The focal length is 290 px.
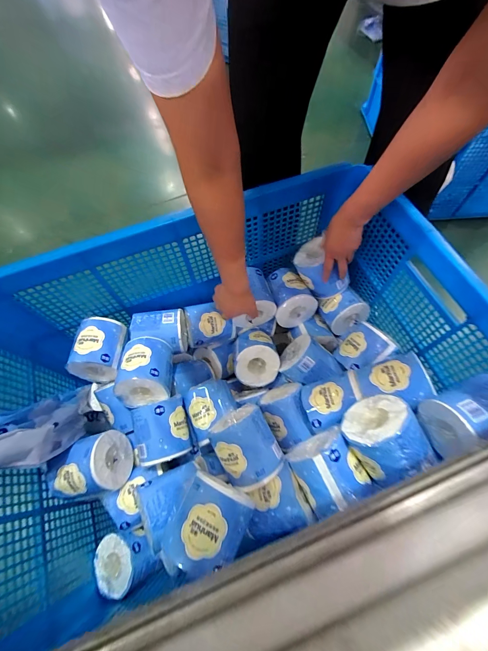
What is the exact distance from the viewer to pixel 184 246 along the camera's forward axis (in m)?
0.56

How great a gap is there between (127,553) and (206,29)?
750 millimetres

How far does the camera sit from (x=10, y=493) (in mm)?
443

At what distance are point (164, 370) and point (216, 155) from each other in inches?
15.46

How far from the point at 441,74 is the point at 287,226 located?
0.34 m

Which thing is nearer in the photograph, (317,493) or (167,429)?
(317,493)

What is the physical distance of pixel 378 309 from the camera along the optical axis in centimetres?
65.7

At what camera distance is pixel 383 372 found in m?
0.50

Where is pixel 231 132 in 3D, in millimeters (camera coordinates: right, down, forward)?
(-14, -223, 333)

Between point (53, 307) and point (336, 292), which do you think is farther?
point (336, 292)

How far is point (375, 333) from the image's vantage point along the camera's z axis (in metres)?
0.61

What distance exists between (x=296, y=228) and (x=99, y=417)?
2.301 feet

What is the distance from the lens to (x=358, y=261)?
66.3 centimetres

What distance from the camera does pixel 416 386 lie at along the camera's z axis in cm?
47.2

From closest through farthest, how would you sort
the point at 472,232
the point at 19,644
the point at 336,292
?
the point at 19,644
the point at 336,292
the point at 472,232

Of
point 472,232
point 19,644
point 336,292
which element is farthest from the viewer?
point 472,232

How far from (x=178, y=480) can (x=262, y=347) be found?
30.4 cm

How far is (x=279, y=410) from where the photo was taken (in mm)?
568

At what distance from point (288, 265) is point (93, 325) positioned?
18.59 inches

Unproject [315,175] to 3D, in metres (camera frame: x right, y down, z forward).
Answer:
(0.136, -0.285, 0.545)

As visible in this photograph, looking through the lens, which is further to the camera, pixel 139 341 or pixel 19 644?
pixel 139 341

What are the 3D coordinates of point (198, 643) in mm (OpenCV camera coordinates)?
(-16, 111, 100)

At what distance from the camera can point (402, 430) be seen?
0.39 m
